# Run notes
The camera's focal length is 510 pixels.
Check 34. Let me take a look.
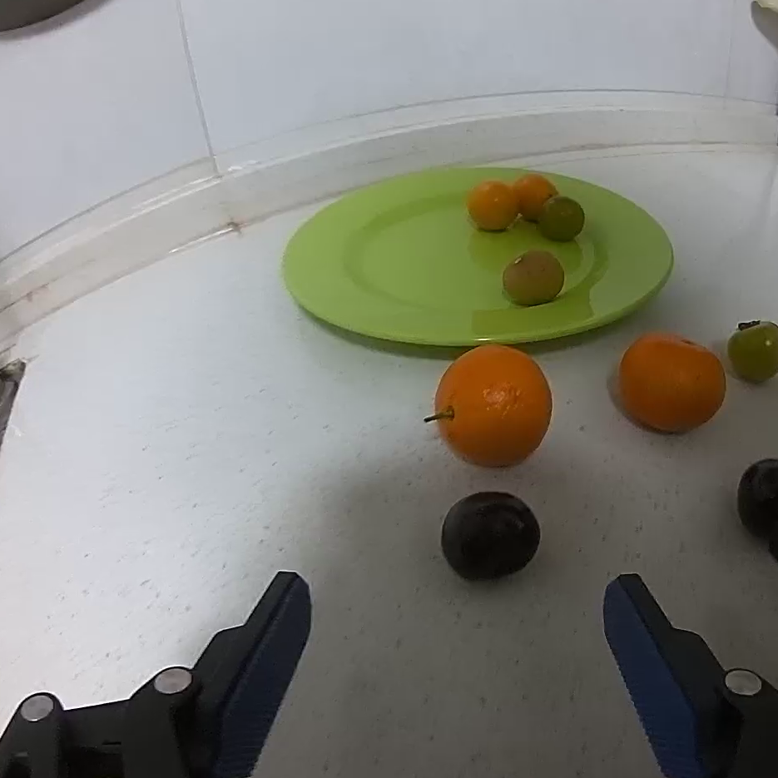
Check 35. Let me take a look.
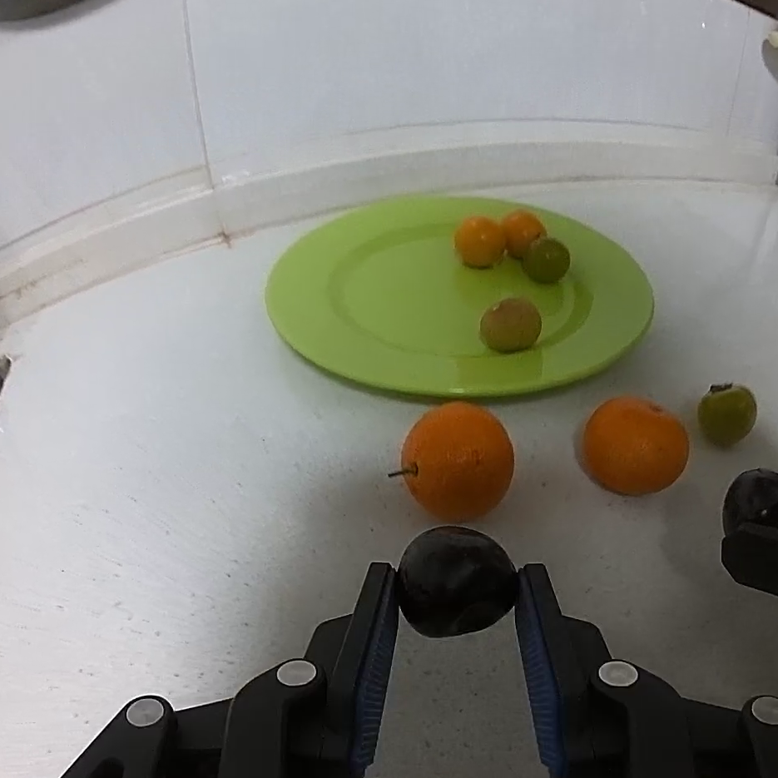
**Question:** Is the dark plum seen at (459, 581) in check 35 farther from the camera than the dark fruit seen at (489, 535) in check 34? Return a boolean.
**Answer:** False

